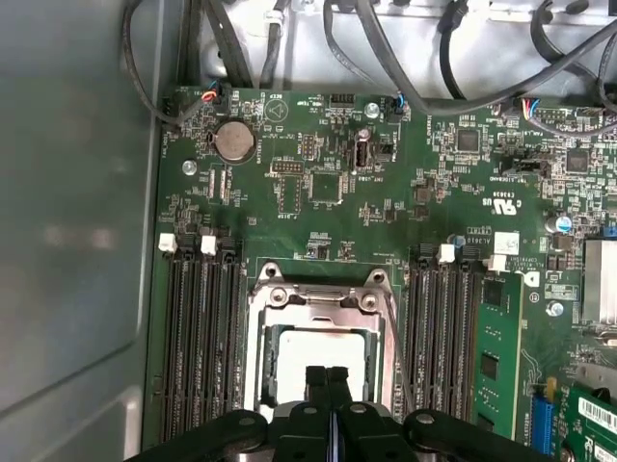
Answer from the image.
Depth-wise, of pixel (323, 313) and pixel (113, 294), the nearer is pixel (113, 294).
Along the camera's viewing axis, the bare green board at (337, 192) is 20 centimeters out.
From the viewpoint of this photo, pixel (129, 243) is 18 centimeters away.
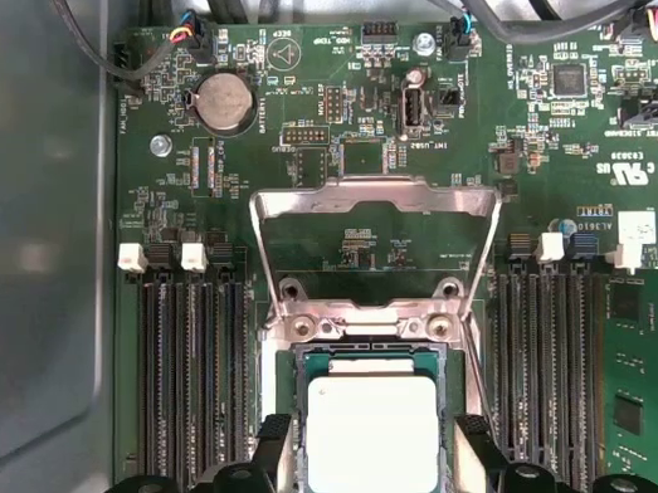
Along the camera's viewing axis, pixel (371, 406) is 17 centimeters out.
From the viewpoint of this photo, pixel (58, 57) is 15 centimeters away.
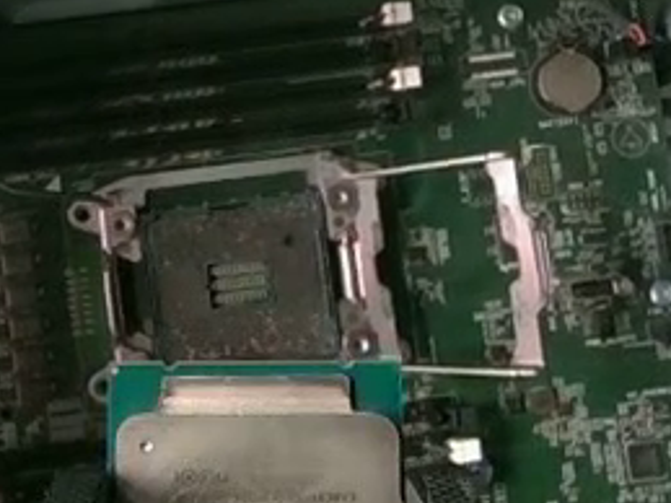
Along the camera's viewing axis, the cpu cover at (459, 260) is 34 centimeters out.
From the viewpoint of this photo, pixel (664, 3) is 36 centimeters away.
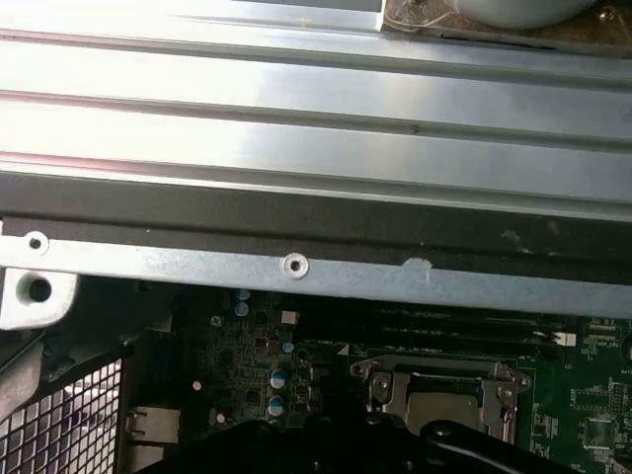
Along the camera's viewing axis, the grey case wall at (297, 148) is 25 centimeters out.
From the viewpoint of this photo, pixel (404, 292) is 7 centimeters away.
